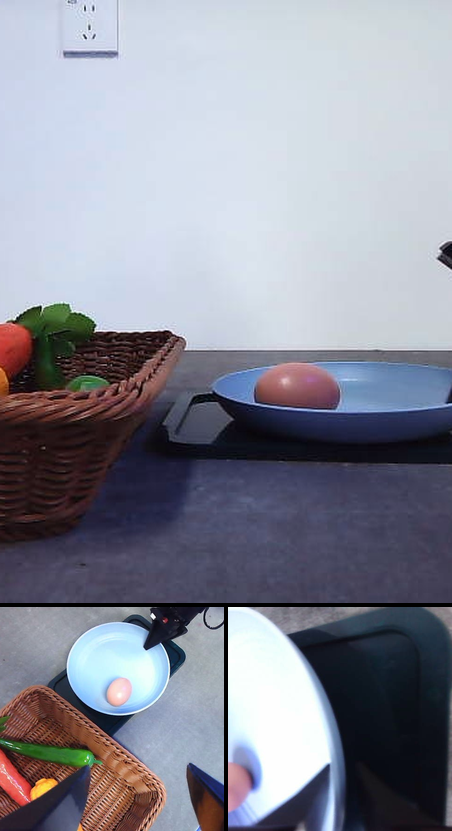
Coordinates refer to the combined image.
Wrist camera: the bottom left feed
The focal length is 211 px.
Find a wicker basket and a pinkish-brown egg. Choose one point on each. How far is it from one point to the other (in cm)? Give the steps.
Wicker basket: pixel (126, 770), depth ~ 35.6 cm
Pinkish-brown egg: pixel (119, 692), depth ~ 39.4 cm
Gap across the image ~ 13.8 cm
Depth gap = 39.4 - 35.6 = 3.8 cm
Straight-line distance = sqrt(gap across the image**2 + depth gap**2) = sqrt(13.8**2 + 3.8**2) = 14.3 cm
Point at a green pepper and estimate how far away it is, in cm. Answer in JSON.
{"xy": [47, 753], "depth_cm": 35.5}
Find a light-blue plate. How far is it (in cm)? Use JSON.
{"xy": [103, 649], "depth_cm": 45.8}
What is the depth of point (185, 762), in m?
0.407
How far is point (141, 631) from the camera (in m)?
0.457
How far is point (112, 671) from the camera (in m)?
0.446
